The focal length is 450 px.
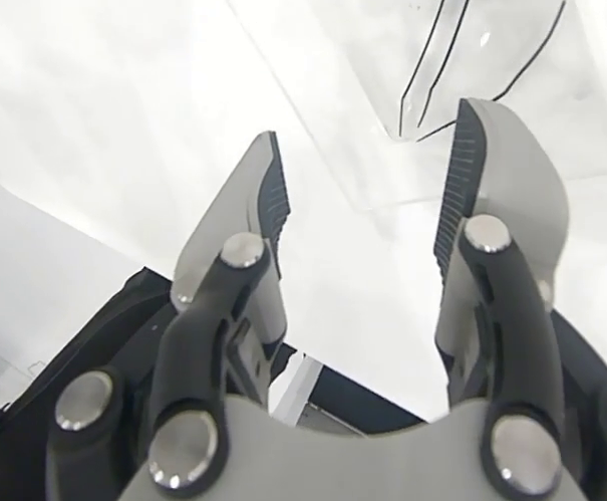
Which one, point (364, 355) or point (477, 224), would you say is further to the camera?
point (364, 355)

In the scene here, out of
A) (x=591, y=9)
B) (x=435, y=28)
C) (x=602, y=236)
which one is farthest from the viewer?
(x=602, y=236)

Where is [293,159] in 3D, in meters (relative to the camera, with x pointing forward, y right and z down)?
(0.225, -0.004, -0.048)

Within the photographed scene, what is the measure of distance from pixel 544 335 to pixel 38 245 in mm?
2749

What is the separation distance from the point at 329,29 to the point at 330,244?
0.418 feet

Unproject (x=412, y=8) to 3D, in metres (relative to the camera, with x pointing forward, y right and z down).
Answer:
(0.140, 0.039, -0.085)

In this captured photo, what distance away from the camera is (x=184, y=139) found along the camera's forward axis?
0.834 feet

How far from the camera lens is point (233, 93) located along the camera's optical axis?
0.692ft

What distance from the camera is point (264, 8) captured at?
0.552 ft

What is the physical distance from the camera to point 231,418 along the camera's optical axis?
0.074 meters

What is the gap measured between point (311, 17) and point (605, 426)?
0.154m

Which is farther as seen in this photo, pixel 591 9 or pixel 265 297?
pixel 591 9

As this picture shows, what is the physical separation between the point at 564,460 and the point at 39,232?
8.618ft

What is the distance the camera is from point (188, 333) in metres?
0.082

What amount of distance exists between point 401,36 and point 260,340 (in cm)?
11.9

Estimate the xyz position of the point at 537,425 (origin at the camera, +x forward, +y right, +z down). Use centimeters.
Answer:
(6.6, 3.2, 2.3)

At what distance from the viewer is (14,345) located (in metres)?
4.050

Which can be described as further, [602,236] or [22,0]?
[22,0]

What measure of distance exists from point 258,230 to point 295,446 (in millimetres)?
41

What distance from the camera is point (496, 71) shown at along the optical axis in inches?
5.63

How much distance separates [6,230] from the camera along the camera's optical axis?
2513 mm

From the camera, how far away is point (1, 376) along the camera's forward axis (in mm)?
5006

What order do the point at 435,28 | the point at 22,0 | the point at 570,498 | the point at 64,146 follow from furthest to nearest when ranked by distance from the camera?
the point at 64,146
the point at 22,0
the point at 435,28
the point at 570,498
